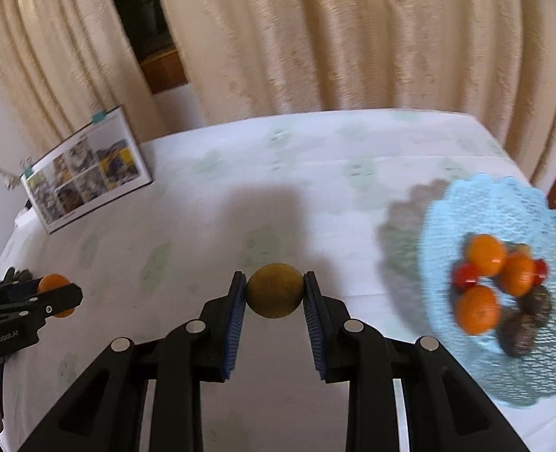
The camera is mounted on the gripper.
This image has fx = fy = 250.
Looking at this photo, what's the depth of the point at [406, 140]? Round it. I'd estimate 32 centimetres.
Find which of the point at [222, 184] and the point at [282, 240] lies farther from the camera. That would be the point at [222, 184].
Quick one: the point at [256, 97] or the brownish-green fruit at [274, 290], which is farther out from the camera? I'd go with the point at [256, 97].
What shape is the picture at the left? Rectangular
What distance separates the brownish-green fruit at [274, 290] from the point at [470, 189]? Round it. It comes to 21 centimetres.
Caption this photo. A black robot gripper holds an orange-brown fruit above a pale table beside a light blue bowl of fruit.
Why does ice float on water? Ice floats because it is less dense than liquid water.
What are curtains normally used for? Blocking light and giving privacy
